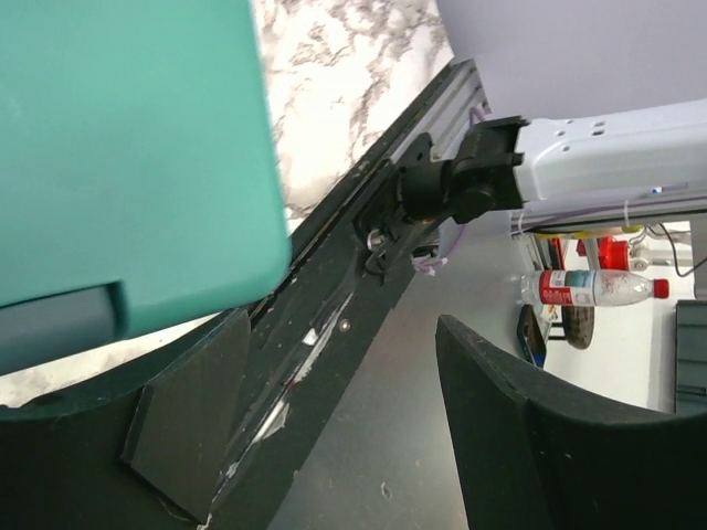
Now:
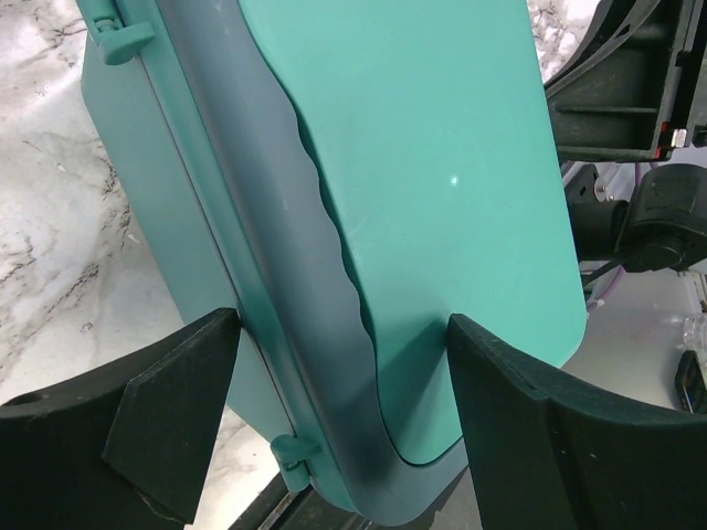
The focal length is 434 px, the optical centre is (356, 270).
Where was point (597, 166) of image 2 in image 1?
[431, 135]
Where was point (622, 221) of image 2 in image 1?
[449, 176]
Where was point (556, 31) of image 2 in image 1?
[385, 6]
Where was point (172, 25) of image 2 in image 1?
out of view
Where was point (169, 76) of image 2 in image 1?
out of view
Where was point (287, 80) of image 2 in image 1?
out of view
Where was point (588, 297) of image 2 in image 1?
[434, 256]
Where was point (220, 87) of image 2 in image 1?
out of view
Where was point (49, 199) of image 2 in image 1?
out of view
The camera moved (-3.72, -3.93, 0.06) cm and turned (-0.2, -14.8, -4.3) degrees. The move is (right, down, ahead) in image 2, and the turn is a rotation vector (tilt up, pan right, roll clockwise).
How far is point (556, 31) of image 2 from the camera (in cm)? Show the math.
In image 1: (385, 6)
Lens distortion: small
Without the rotation = (385, 6) rotated by (0.2, 14.8, 4.3) degrees = (524, -4)
Parallax in y = -4 - 31 = -35 px
Pixels from centre = -4 - 270 = -274 px
Depth = (focal length × move down - pixels from centre × move ahead) / parallax = (434 × (-3.93) - (-274) × 0.06) / (-35) = (-1705.62 - (-16.44)) / (-35) = -1689.18 / (-35) = 48.3 cm
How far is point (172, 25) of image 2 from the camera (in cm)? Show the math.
In image 1: out of view, so can't triangulate
Depth ≈ 10.2 cm
